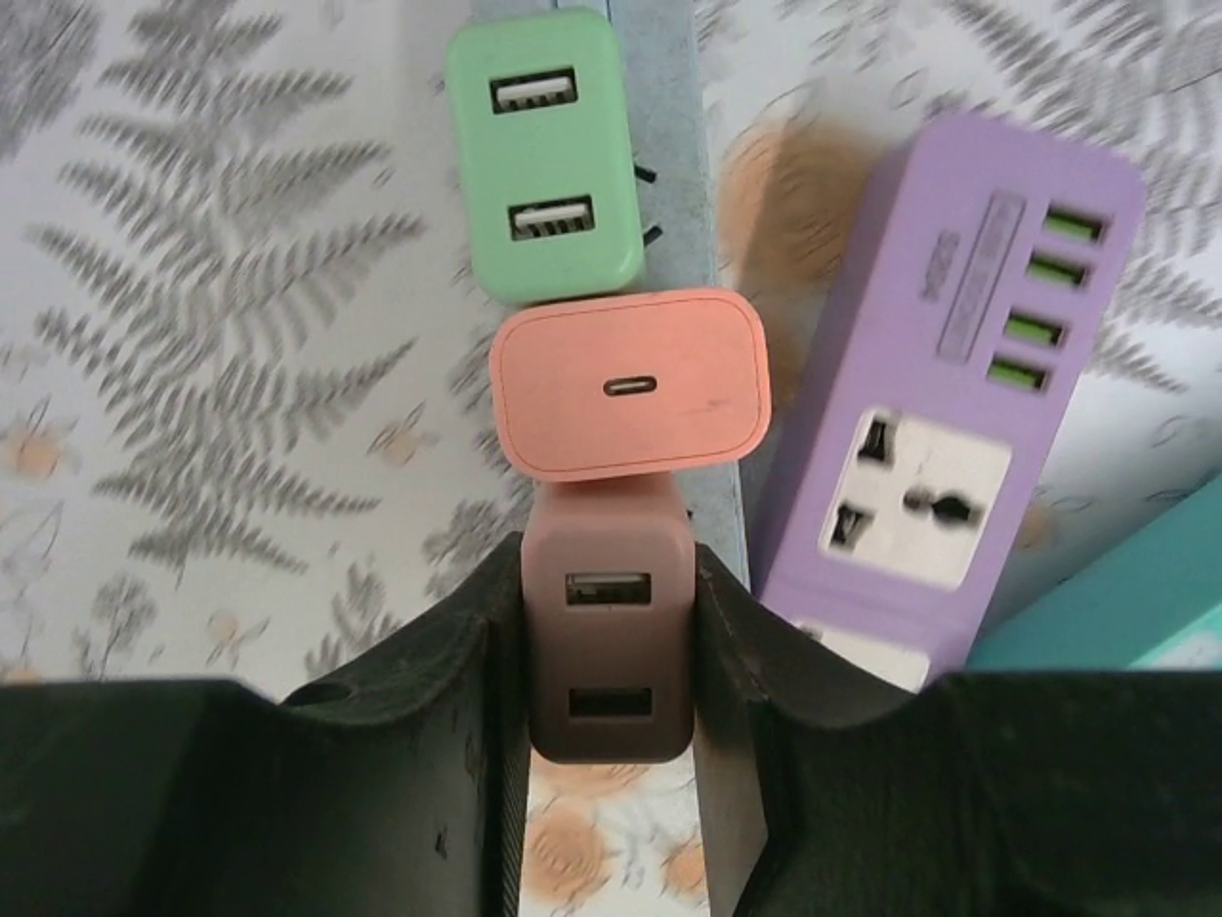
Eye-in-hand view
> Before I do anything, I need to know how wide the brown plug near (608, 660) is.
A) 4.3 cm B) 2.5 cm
B
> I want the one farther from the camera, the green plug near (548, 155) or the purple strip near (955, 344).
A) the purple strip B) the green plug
A
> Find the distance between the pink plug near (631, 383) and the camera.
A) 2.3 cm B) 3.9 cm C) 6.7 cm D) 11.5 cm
D
